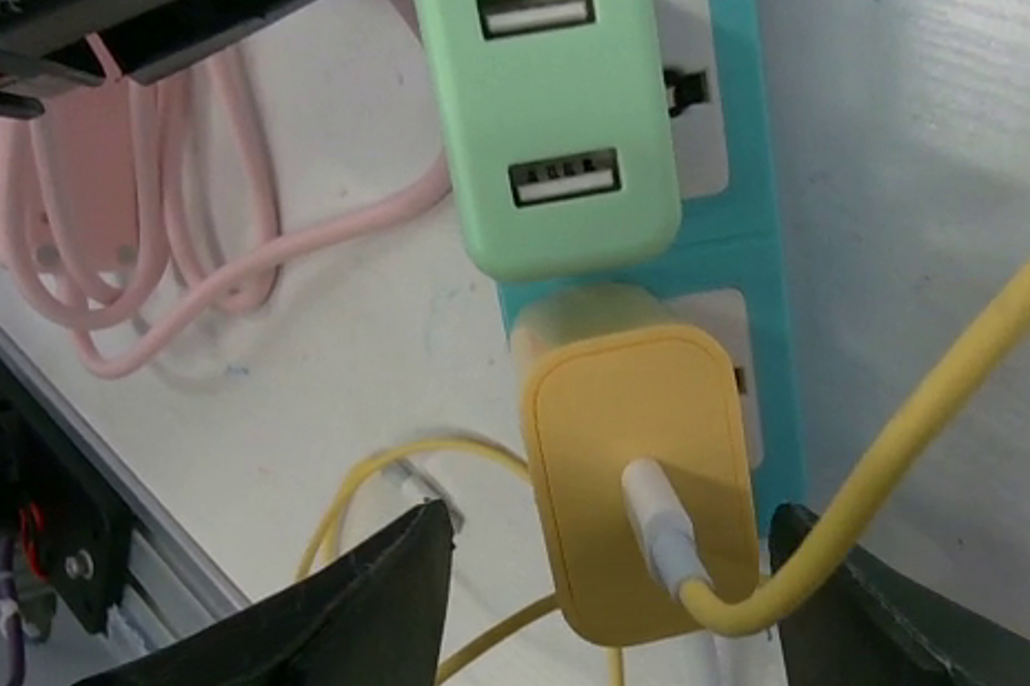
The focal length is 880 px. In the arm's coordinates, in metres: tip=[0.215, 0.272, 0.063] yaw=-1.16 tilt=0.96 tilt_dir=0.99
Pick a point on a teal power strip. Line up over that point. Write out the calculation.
Teal power strip: pixel (729, 238)
Where the gripper would land: (758, 479)
Error right in the picture ≈ 0.018 m (as if seen from straight overhead; perspective puts the point's pixel left of the landing spot)
Error up in the picture ≈ 0.048 m
Picture right, in the arm's axes = (cos(yaw), sin(yaw)) = (cos(-1.16), sin(-1.16)) = (0.399, -0.917)
Picture up, in the arm's axes = (-sin(yaw), cos(yaw)) = (0.917, 0.399)
Move = error right × picture right + error up × picture up = 0.018 × (0.399, -0.917) + 0.048 × (0.917, 0.399) = (0.051, 0.003) m
Target = tip + move = (0.215, 0.272) + (0.051, 0.003) = (0.266, 0.275) m
Length of the move = √(0.051² + 0.003²) = 0.051 m
Lined up before moving (within 0.02 m)? 0.051 ≥ 0.02, so no
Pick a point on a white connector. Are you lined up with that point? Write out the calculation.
White connector: pixel (667, 529)
Where the gripper would land: (758, 479)
Error right in the picture ≈ 0.035 m (as if seen from straight overhead; perspective puts the point's pixel left of the landing spot)
Error up in the picture ≈ 0.011 m (as if seen from straight overhead; perspective puts the point's pixel below the landing spot)
Picture right, in the arm's axes = (cos(yaw), sin(yaw)) = (cos(-1.16), sin(-1.16)) = (0.399, -0.917)
Picture up, in the arm's axes = (-sin(yaw), cos(yaw)) = (0.917, 0.399)
Move = error right × picture right + error up × picture up = 0.035 × (0.399, -0.917) + 0.011 × (0.917, 0.399) = (0.024, -0.028) m
Target = tip + move = (0.215, 0.272) + (0.024, -0.028) = (0.239, 0.244) m
Length of the move = √(0.024² + (-0.028)²) = 0.037 m
Lined up (within 0.02 m)? 0.037 ≥ 0.02, so no
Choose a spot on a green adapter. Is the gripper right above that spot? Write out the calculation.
Green adapter: pixel (551, 87)
Where the gripper would land: (758, 479)
Error right in the picture ≈ 0.023 m (as if seen from straight overhead; perspective puts the point's pixel left of the landing spot)
Error up in the picture ≈ 0.061 m
Picture right, in the arm's axes = (cos(yaw), sin(yaw)) = (cos(-1.16), sin(-1.16)) = (0.399, -0.917)
Picture up, in the arm's axes = (-sin(yaw), cos(yaw)) = (0.917, 0.399)
Move = error right × picture right + error up × picture up = 0.023 × (0.399, -0.917) + 0.061 × (0.917, 0.399) = (0.065, 0.003) m
Target = tip + move = (0.215, 0.272) + (0.065, 0.003) = (0.280, 0.275) m
Length of the move = √(0.065² + 0.003²) = 0.065 m
Lined up (within 0.02 m)? 0.065 ≥ 0.02, so no
